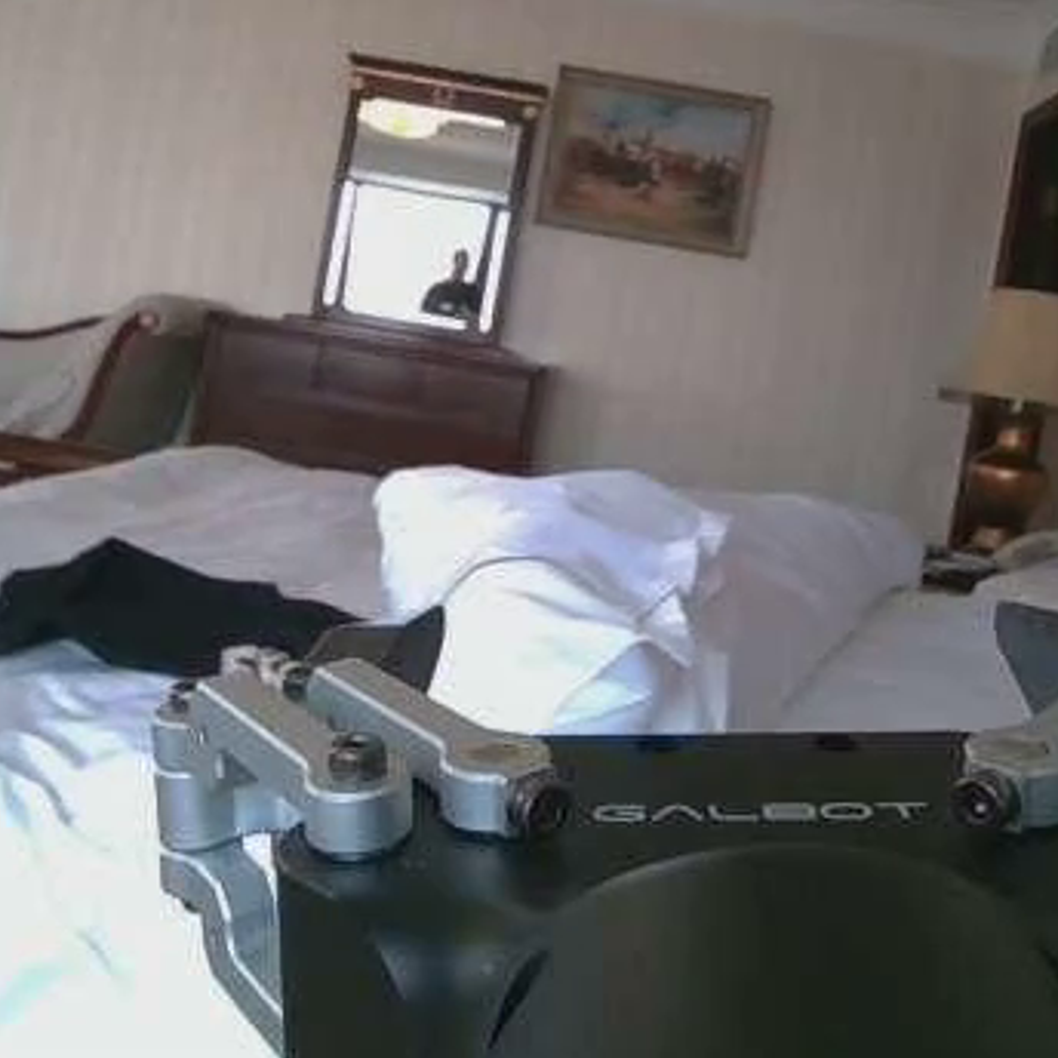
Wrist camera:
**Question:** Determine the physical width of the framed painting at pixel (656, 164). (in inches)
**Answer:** 30.7 in

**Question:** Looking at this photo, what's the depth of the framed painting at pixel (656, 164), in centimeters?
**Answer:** 446.2 cm from the camera.

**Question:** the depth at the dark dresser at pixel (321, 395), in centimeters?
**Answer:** Close to 399.2 cm.

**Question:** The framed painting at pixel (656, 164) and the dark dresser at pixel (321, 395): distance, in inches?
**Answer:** roughly 57.4 in

